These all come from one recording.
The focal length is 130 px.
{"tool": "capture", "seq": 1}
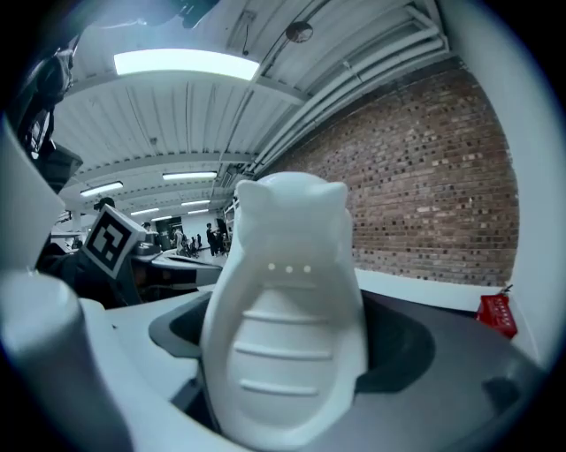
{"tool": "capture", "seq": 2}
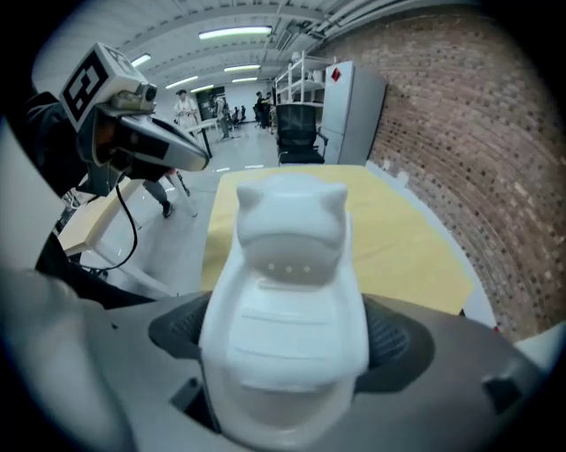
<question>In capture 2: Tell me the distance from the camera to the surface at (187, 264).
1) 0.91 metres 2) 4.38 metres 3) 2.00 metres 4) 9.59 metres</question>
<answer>1</answer>
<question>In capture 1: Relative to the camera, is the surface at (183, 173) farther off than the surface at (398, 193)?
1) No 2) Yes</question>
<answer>2</answer>
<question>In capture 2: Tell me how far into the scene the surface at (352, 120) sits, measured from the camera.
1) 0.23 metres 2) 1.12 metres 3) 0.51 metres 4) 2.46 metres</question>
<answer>2</answer>
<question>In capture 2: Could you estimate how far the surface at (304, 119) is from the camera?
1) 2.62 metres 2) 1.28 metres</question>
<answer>2</answer>
